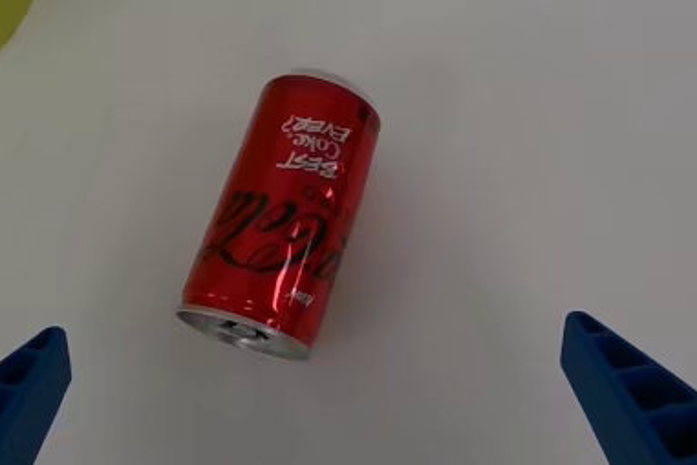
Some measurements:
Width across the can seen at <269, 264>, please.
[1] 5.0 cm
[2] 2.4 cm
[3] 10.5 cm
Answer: 1
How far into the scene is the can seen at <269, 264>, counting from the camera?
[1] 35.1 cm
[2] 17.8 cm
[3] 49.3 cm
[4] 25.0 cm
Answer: 4
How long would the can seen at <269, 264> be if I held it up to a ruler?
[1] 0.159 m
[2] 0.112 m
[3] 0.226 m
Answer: 2
